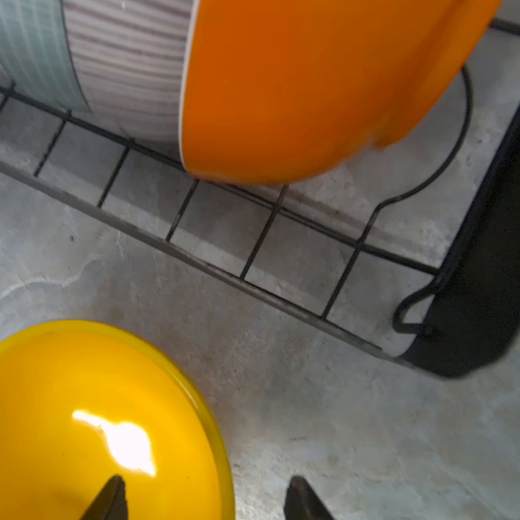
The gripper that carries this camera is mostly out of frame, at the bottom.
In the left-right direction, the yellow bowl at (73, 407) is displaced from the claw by 2.4 inches left.
